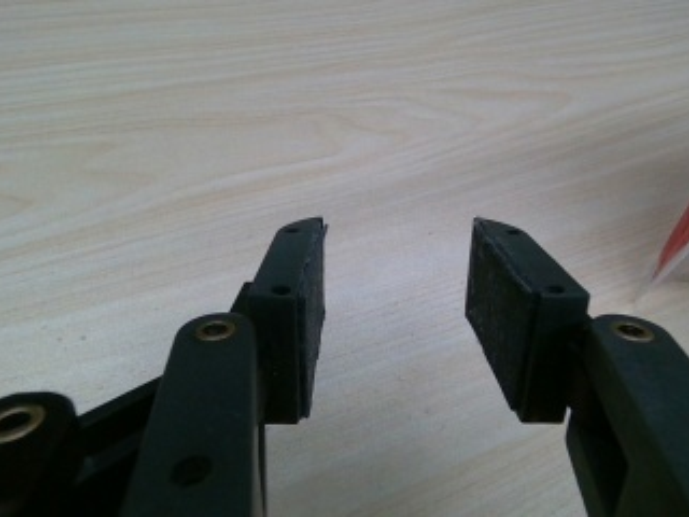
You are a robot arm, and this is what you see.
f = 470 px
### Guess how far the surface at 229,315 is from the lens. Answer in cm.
7.9 centimeters

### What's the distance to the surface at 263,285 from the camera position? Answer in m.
0.083 meters

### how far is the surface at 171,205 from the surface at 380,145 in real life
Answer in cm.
8.7 centimeters

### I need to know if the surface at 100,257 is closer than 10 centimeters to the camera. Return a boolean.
false

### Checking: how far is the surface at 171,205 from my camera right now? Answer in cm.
17.1 centimeters

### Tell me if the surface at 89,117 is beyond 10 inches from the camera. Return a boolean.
false

